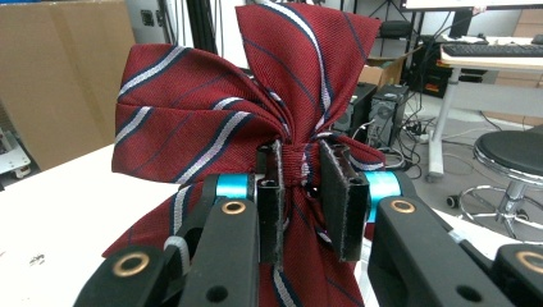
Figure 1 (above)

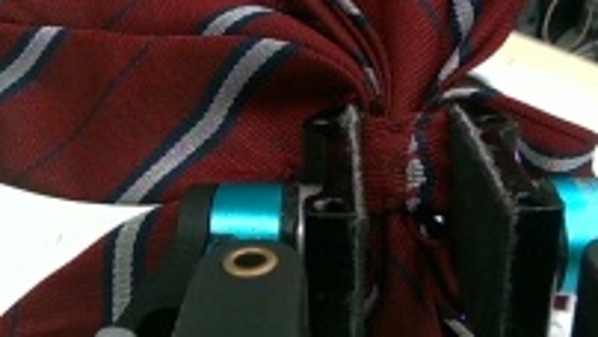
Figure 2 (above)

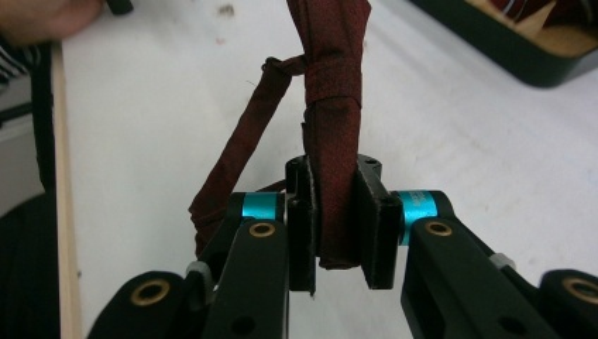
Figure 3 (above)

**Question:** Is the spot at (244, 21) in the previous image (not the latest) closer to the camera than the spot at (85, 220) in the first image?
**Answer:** yes

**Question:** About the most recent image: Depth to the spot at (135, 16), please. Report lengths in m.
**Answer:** 0.34 m

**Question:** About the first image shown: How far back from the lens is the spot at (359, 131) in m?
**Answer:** 1.64 m

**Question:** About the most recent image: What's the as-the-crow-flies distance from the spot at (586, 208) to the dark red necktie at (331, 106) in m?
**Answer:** 0.18 m

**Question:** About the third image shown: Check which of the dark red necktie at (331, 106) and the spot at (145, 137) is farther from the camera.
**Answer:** the spot at (145, 137)

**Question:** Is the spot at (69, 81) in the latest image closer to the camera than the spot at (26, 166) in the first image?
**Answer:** yes

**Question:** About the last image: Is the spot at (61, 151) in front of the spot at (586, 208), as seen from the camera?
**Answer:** no

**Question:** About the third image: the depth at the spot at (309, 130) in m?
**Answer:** 0.10 m

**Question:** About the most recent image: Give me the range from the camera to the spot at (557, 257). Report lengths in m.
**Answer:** 0.16 m

